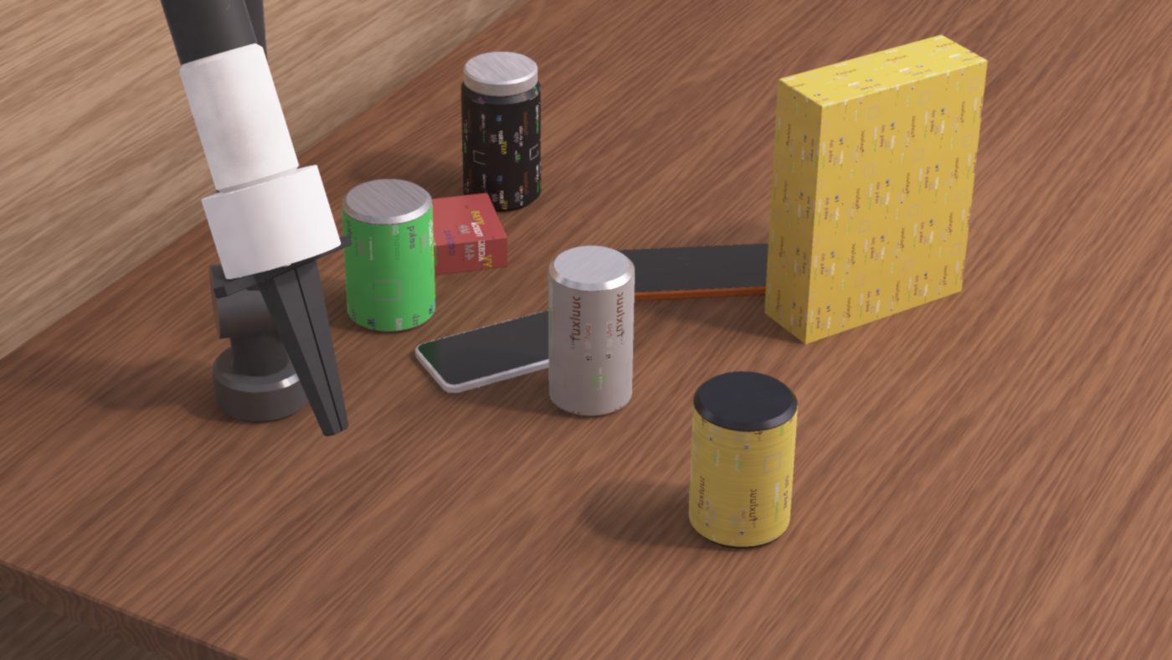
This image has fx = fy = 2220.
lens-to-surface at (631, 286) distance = 6 feet
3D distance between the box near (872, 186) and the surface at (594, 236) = 1 foot
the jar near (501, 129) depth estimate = 6 feet
